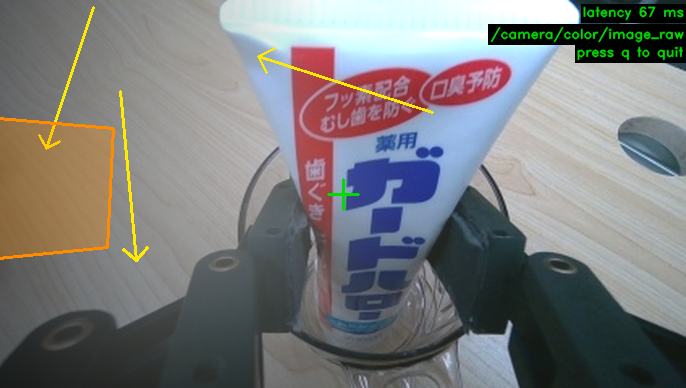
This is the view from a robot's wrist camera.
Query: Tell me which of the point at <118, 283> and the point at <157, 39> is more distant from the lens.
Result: point at <157, 39>
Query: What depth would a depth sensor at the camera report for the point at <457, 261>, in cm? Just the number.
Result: 8.5
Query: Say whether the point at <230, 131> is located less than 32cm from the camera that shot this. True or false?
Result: true
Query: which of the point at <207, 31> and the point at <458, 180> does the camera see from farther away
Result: point at <207, 31>
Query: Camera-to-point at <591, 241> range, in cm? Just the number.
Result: 20.1
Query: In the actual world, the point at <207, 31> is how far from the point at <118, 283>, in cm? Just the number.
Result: 22.1
